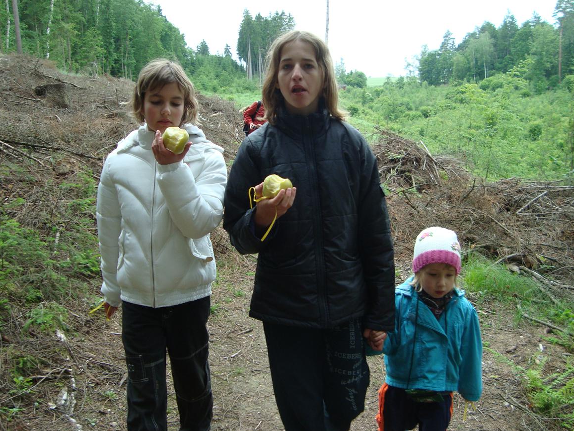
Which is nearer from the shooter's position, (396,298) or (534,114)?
(396,298)

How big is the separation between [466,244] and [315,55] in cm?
449

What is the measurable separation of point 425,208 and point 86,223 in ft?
15.7

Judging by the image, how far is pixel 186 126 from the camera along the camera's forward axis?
2.15 meters

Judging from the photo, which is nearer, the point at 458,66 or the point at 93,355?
the point at 93,355

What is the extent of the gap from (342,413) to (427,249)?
0.87m

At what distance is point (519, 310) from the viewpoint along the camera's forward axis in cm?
417

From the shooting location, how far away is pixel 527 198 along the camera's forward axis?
656 centimetres

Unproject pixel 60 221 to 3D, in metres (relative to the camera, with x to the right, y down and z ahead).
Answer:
(-2.53, 0.07, 4.61)

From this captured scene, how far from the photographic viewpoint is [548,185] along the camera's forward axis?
688 centimetres

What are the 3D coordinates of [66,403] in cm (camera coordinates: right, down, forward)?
(-145, 124, 271)

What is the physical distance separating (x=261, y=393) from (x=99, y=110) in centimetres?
980

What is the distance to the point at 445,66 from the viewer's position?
53207 millimetres

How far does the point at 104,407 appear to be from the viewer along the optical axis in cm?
278

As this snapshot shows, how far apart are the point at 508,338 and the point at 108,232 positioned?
141 inches

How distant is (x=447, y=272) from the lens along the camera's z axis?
78.8 inches

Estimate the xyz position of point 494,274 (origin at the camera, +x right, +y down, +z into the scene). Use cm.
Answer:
(236, 67, 467)

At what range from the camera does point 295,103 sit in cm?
185

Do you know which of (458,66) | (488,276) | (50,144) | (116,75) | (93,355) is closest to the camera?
(93,355)

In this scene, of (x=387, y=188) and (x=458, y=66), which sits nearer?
(x=387, y=188)

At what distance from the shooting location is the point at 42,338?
3.15 m

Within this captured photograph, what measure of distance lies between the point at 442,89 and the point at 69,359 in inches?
1559

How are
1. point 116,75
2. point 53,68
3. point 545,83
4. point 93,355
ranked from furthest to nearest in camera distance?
point 116,75
point 545,83
point 53,68
point 93,355
